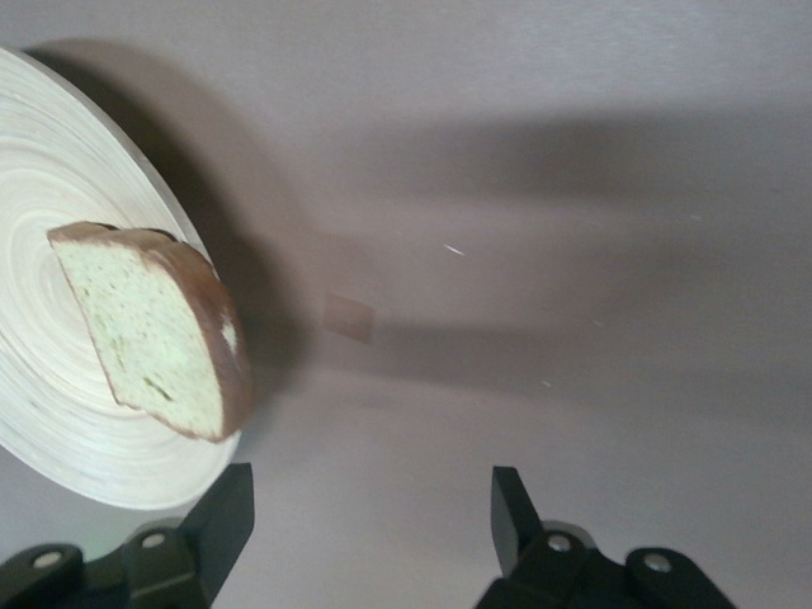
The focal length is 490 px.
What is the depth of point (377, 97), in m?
0.21
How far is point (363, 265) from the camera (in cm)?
24.9
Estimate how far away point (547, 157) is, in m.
0.20
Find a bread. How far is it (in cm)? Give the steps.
Pixel: (157, 329)
Edge pixels: (123, 229), (210, 441)
Apparent span = √((210 - 123)² + (441 - 229)²) = 229 px
Physical span ≈ 11.3 cm
Depth = focal length · physical span / apparent span = 490 · 11.3 / 229 = 24.2 cm
